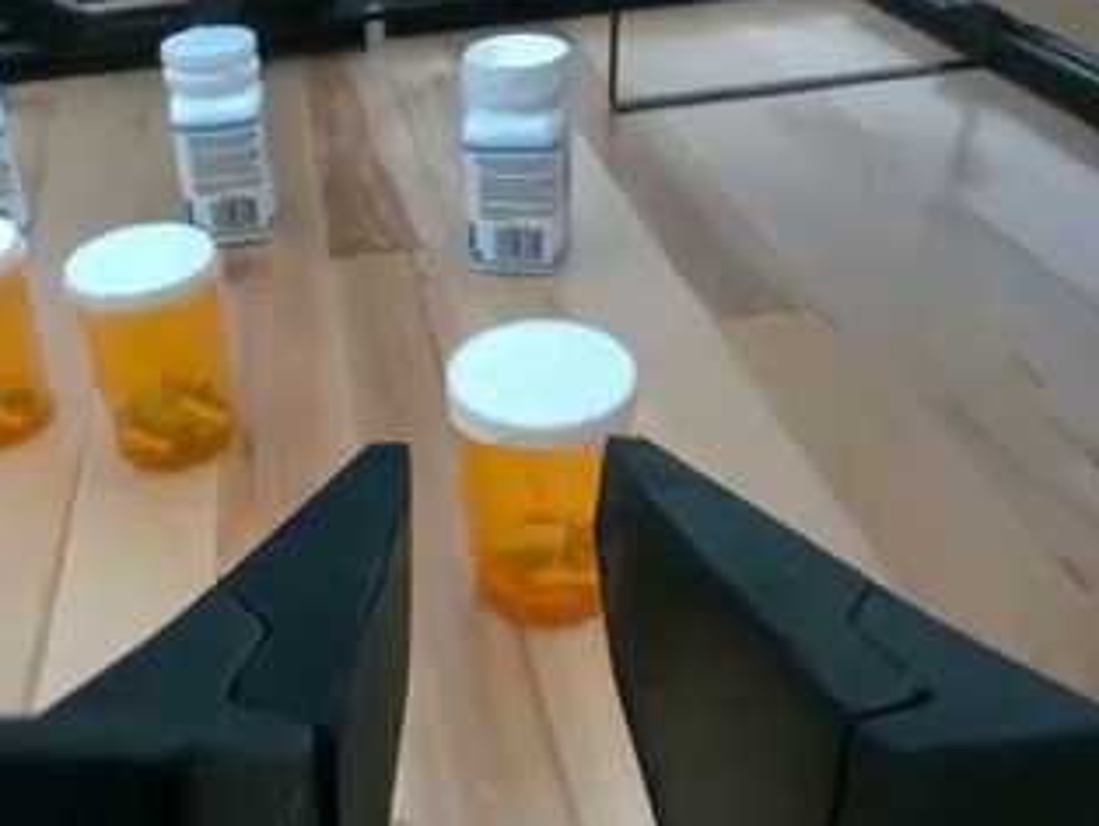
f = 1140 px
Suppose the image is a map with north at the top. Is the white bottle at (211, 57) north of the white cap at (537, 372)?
yes
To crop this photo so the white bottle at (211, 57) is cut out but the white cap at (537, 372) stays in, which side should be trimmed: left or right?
left
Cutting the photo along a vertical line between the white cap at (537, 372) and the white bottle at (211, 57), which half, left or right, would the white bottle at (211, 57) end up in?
left
